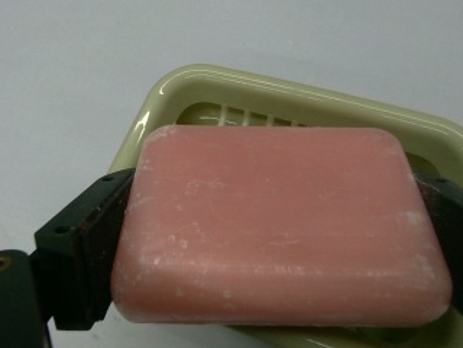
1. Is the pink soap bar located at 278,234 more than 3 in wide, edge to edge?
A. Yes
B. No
B
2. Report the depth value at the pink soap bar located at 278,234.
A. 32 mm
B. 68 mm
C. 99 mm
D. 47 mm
B
